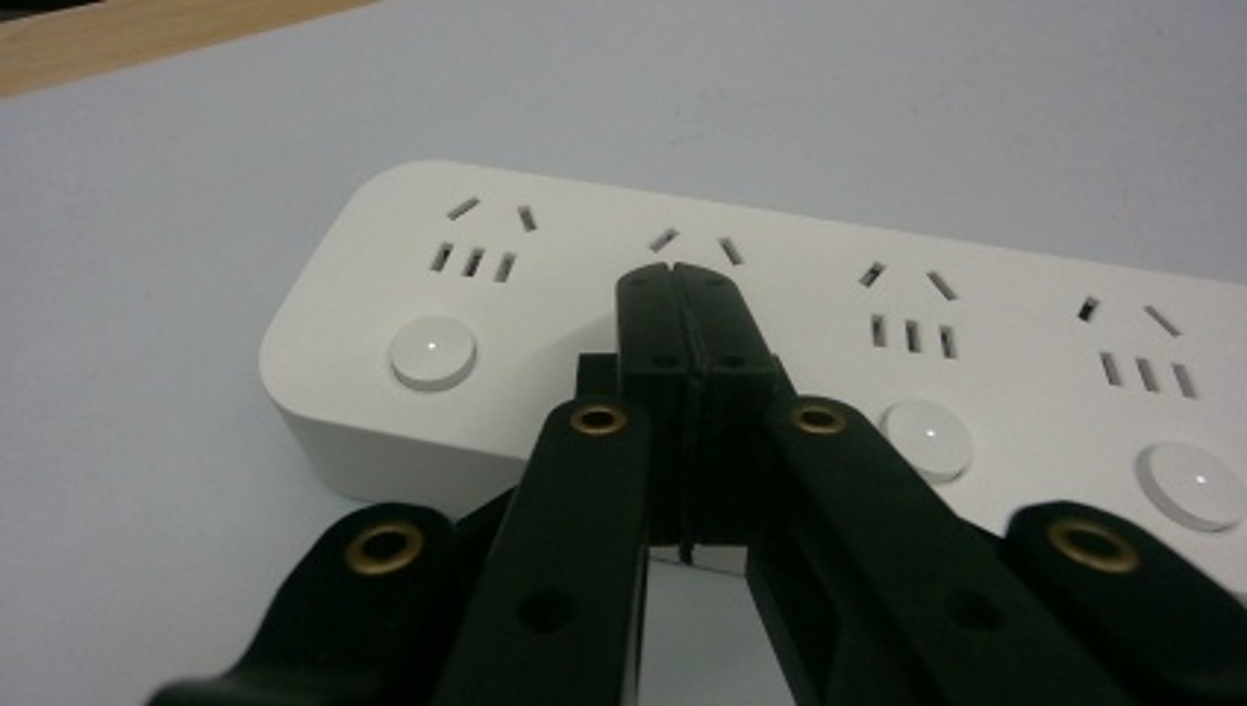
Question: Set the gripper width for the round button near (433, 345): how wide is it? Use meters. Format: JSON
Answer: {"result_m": 0.014}

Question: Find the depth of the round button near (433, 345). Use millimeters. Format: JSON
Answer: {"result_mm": 110}

